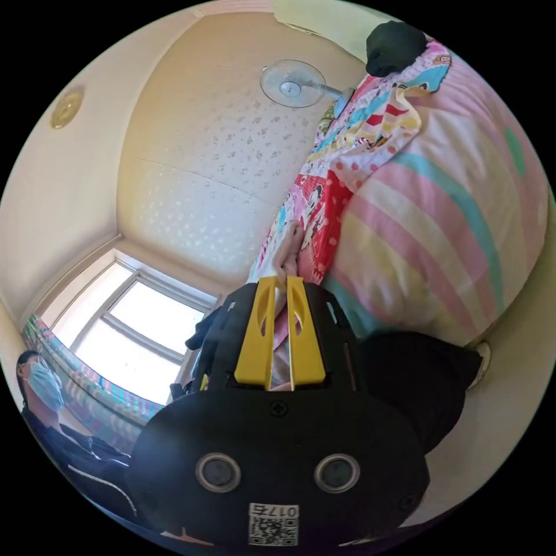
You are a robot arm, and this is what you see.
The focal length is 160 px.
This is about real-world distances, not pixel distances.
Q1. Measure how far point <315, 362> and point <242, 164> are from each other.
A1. 184 cm.

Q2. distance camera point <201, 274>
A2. 221 cm.

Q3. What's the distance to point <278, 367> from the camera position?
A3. 25 cm.

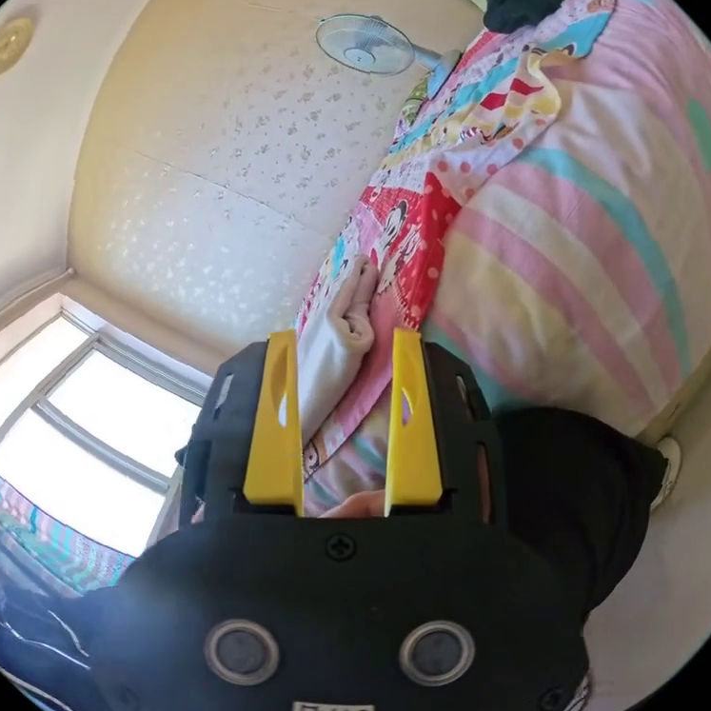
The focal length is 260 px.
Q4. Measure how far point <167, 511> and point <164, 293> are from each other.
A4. 166 cm.

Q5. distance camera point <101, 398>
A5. 146 cm.

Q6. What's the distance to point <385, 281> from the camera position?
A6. 30 cm.

